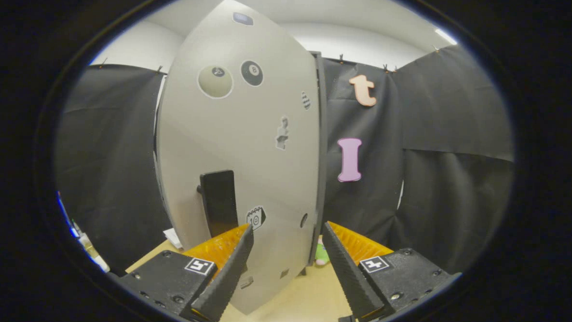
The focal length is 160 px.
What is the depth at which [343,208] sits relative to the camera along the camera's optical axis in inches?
40.66

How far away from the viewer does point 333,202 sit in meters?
1.026

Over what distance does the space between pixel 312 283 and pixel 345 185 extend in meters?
0.737

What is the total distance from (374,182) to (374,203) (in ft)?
0.604

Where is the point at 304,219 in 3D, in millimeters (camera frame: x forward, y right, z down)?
(390, 49, 178)

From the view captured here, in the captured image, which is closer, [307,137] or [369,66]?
[307,137]

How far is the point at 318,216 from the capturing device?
17.45 inches

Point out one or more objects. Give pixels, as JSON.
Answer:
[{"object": "pale wooden tabletop", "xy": [306, 293]}]

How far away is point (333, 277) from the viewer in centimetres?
47.7

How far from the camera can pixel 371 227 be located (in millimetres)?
1047

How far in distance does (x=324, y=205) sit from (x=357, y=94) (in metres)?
0.938

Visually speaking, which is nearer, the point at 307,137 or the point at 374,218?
the point at 307,137

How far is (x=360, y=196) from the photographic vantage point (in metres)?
1.018

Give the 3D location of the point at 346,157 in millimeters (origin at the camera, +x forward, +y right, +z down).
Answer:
(975, 393, -28)

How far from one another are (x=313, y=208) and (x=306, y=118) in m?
0.282

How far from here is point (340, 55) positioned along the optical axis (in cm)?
95.6

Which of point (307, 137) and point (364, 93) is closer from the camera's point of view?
point (307, 137)

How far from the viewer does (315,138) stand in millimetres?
399
